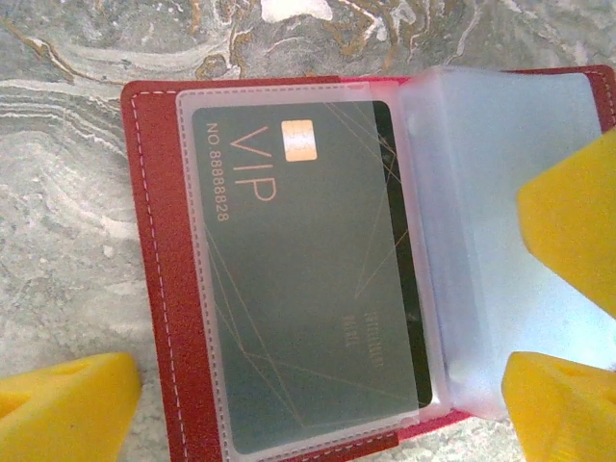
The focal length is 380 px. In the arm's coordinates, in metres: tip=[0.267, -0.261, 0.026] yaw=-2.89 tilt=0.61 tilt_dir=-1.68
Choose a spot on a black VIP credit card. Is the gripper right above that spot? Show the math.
Black VIP credit card: at (297, 289)
Where the gripper would land: (315, 370)
Offset right in the picture ~ -0.004 m
Offset up in the picture ~ 0.021 m
Picture right, in the arm's axes = (cos(yaw), sin(yaw)) = (cos(-2.89), sin(-2.89)) = (-0.969, -0.249)
Picture up, in the arm's axes = (-sin(yaw), cos(yaw)) = (0.249, -0.969)
Move = offset right * picture right + offset up * picture up = -0.004 * (-0.969, -0.249) + 0.021 * (0.249, -0.969) = (0.009, -0.019) m
New position = tip + move = (0.267, -0.261) + (0.009, -0.019) = (0.276, -0.280) m
Length of the move = sqrt(0.009**2 + (-0.019)**2) = 0.021 m
Lined up (within 0.02 m)? 0.021 >= 0.02, so no
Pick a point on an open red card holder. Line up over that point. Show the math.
Open red card holder: at (153, 241)
Where the gripper would land: (315, 370)
Offset right in the picture ~ -0.039 m
Offset up in the picture ~ 0.032 m
Picture right, in the arm's axes = (cos(yaw), sin(yaw)) = (cos(-2.89), sin(-2.89)) = (-0.969, -0.249)
Picture up, in the arm's axes = (-sin(yaw), cos(yaw)) = (0.249, -0.969)
Move = offset right * picture right + offset up * picture up = -0.039 * (-0.969, -0.249) + 0.032 * (0.249, -0.969) = (0.046, -0.021) m
New position = tip + move = (0.267, -0.261) + (0.046, -0.021) = (0.313, -0.282) m
Length of the move = sqrt(0.046**2 + (-0.021)**2) = 0.051 m
Already lined up (within 0.02 m)? 0.051 >= 0.02, so no
